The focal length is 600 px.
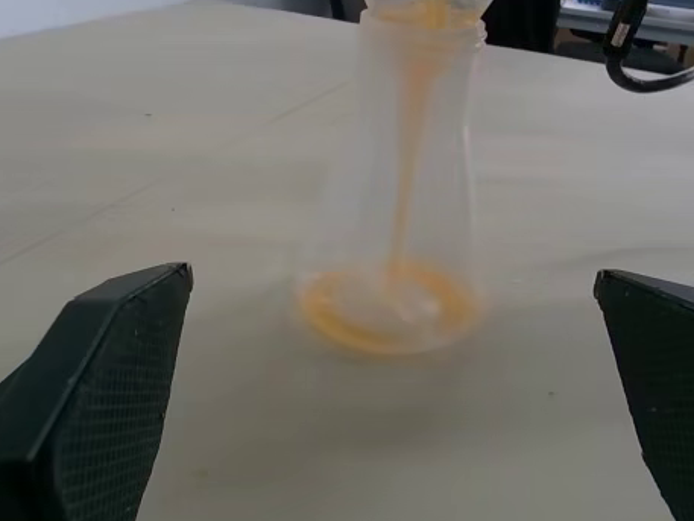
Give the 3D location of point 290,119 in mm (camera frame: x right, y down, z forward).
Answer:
(-46, -116, 487)

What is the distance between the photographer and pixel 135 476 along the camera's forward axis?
77mm

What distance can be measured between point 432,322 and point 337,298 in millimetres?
43

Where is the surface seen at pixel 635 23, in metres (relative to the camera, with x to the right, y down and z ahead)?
(0.106, -0.087, 0.215)

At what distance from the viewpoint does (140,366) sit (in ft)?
0.257

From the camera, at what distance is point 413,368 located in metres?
0.240

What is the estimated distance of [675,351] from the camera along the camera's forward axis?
78mm

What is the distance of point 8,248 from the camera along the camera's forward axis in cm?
30.3

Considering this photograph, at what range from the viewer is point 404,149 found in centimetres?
21.9

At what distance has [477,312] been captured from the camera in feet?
0.894

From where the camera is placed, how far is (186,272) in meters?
0.101

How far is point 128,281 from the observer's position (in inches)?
3.37

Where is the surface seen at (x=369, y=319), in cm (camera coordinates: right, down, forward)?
(1.0, 2.6, 26.0)

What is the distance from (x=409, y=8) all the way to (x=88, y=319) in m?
0.165
